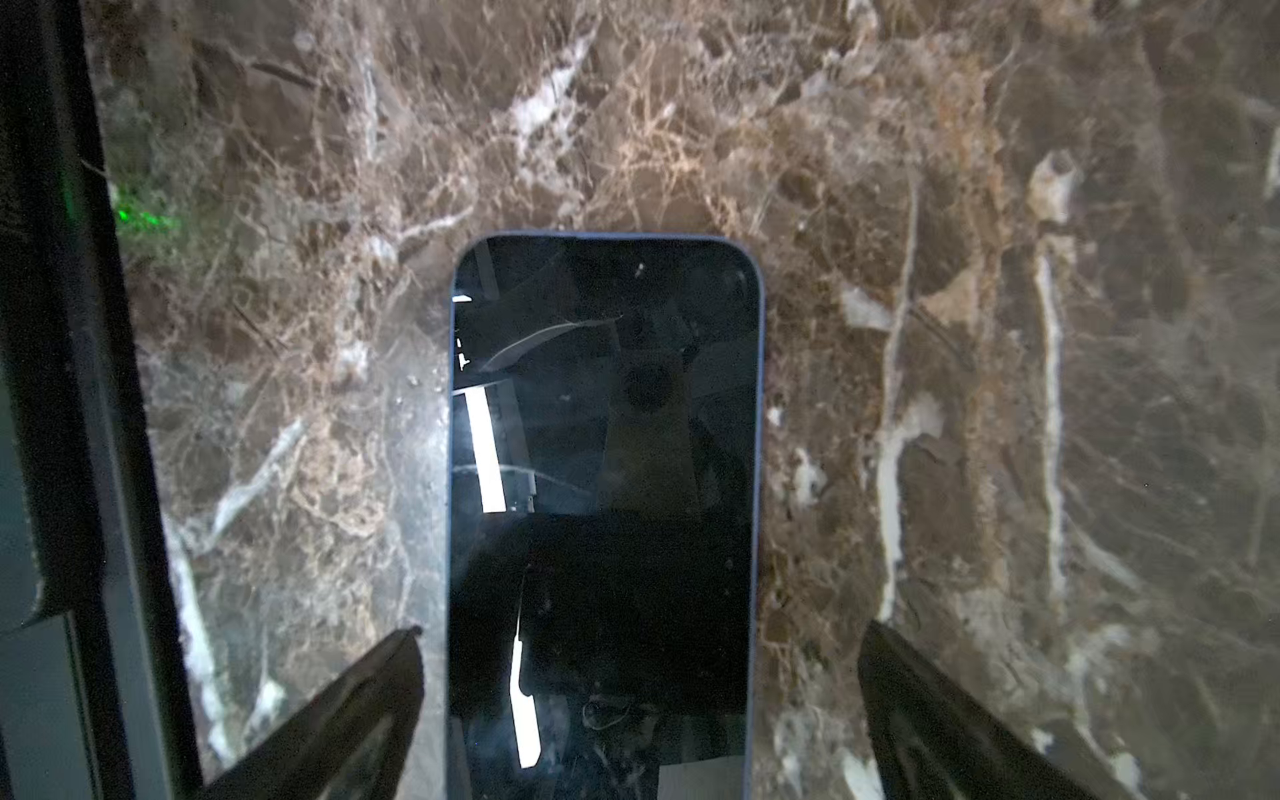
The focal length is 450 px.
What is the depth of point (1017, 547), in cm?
11.2
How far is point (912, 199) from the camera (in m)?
0.112
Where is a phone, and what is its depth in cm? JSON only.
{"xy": [611, 331], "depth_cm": 11.0}
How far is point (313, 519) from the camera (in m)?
0.110
